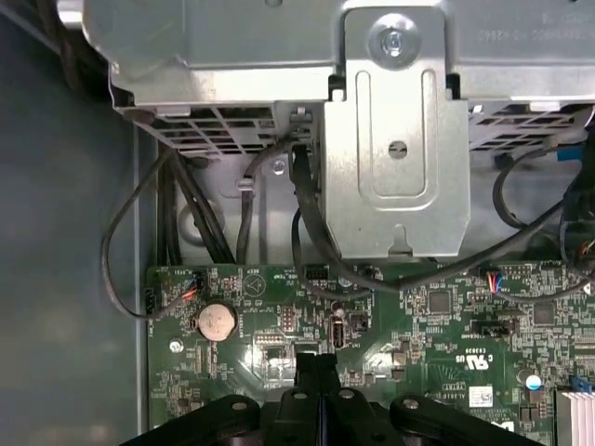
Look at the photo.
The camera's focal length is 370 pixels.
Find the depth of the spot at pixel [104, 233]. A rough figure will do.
roughly 17 centimetres
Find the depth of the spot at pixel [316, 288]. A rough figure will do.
roughly 20 centimetres
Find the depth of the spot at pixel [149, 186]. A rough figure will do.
roughly 21 centimetres
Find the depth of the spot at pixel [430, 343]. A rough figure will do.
roughly 20 centimetres
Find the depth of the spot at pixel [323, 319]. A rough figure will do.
roughly 20 centimetres
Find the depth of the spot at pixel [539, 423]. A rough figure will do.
roughly 20 centimetres
